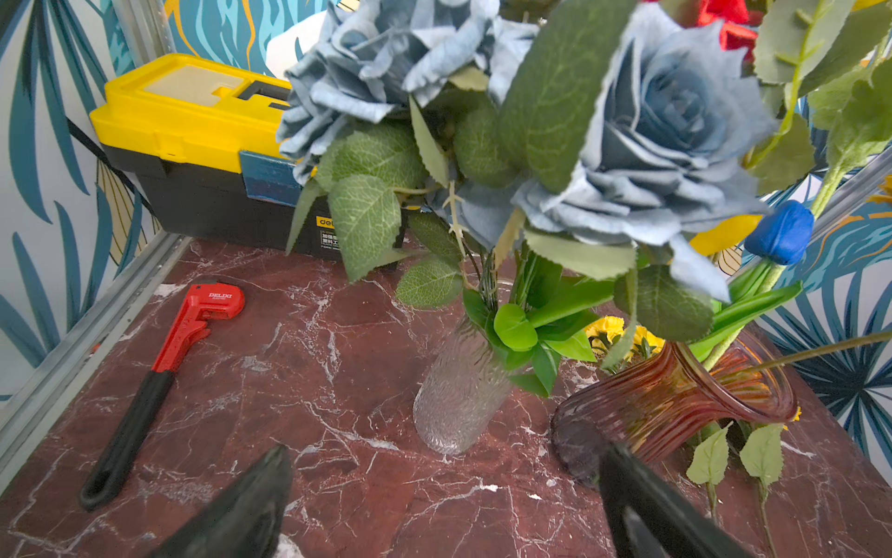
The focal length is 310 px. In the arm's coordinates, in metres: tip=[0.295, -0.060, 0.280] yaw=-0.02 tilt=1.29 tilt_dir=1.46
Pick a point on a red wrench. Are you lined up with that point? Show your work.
Red wrench: at (193, 319)
Where the gripper would land if it went straight down: below the image
Gap right in the image ≈ -0.221 m
Gap up in the image ≈ 0.193 m
Image right, in the arm's axes = (cos(yaw), sin(yaw)) = (cos(-0.02), sin(-0.02)) = (1.000, -0.020)
Image up, in the arm's axes = (-sin(yaw), cos(yaw)) = (0.020, 1.000)
Move = gap right × image right + gap up × image up = -0.221 × (1.000, -0.020) + 0.193 × (0.020, 1.000) = (-0.217, 0.197) m
Target = tip + move = (0.295, -0.060) + (-0.217, 0.197) = (0.078, 0.137) m
Distance to move = √((-0.217)² + 0.197²) = 0.293 m
Lined up (within 0.02 m)? 0.293 ≥ 0.02, so no
